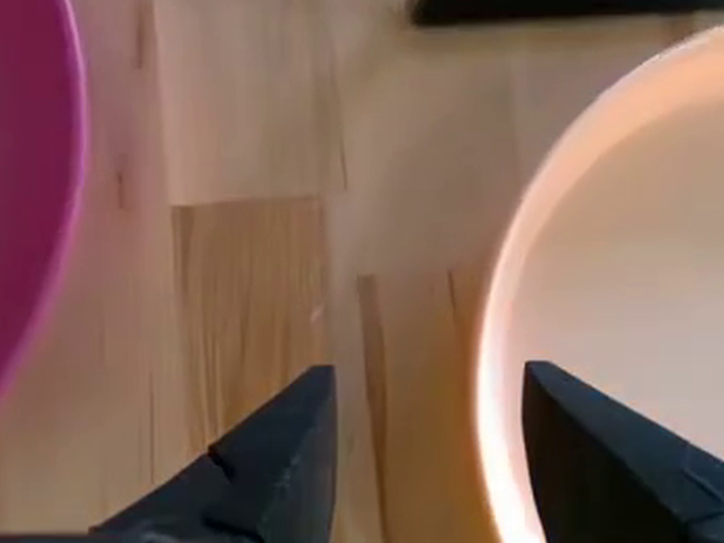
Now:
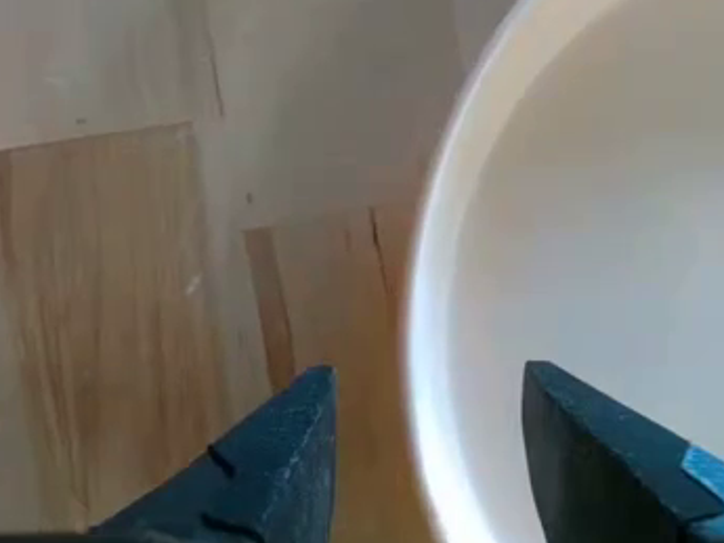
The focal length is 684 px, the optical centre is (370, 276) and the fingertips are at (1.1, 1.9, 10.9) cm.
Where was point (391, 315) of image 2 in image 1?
[463, 351]
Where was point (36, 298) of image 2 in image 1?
[201, 318]
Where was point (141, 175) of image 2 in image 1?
[284, 230]
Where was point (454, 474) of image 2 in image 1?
[506, 479]
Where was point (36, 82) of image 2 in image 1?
[216, 157]
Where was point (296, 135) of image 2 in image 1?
[399, 209]
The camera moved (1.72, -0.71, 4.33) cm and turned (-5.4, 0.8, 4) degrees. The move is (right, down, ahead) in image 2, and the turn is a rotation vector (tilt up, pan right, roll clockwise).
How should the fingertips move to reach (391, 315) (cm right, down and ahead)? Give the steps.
Match in image 1: (463, 351)
Lens distortion: small
Corrected for the turn = (463, 351) rotated by (5.4, -0.8, -4) degrees = (456, 280)
Parallax in x = 456 − 391 = 65 px
Pixels from centre = 456 − 370 = 86 px
Depth = (focal length × move right − pixels from centre × move ahead) / parallax = (684 × 1.72 − 86 × 4.33) / 65 = (1176.48 − 372.38) / 65 = 804.1 / 65 = 12.4 cm
Right of the camera = (x − centre x) × depth / focal length = (391 − 370) × 12.4 / 684 = 0.4 cm
Down from the camera = (y − centre y) × depth / focal length = (315 − 276) × 12.4 / 684 = 0.7 cm
From the fingertips = (right, down, depth) − fingertips = (0.4, 0.7, 12.4) − (1.1, 1.9, 10.9) = (-0.7, -1.2, 1.5) cm
Would closing now pinch that exact spot? no
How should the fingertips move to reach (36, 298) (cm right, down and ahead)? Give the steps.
Match in image 1: (201, 318)
Lens distortion: small
Corrected for the turn = (201, 318) rotated by (5.4, -0.8, -4) degrees = (192, 266)
Parallax in x = 192 − 36 = 156 px
Pixels from centre = 192 − 370 = -178 px
Depth = (focal length × move right − pixels from centre × move ahead) / parallax = (684 × 1.72 − (-178) × 4.33) / 156 = (1176.48 − (-770.74)) / 156 = 1947.22 / 156 = 12.5 cm
Right of the camera = (x − centre x) × depth / focal length = (36 − 370) × 12.5 / 684 = -6.1 cm
Down from the camera = (y − centre y) × depth / focal length = (298 − 276) × 12.5 / 684 = 0.4 cm
From the fingertips = (right, down, depth) − fingertips = (-6.1, 0.4, 12.5) − (1.1, 1.9, 10.9) = (-7.2, -1.5, 1.6) cm
Would closing now pinch that exact spot? no
